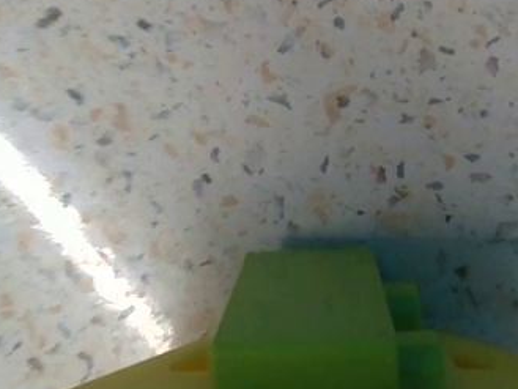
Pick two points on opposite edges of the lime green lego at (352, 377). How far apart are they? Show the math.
True size: about 2.5 cm
Edge pixels: (216, 377), (440, 377)
Apparent size = 440 - 216 = 224 px
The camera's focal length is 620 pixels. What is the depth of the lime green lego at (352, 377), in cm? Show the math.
Depth = focal length * true size / apparent size = 620 * 2.5 / 224 = 6.9 cm
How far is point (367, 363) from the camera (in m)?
0.065
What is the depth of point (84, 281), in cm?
10.1
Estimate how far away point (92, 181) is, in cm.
9.9
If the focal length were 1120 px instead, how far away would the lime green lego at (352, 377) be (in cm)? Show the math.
Depth = focal length * true size / apparent size = 1120 * 2.5 / 224 = 12.5 cm
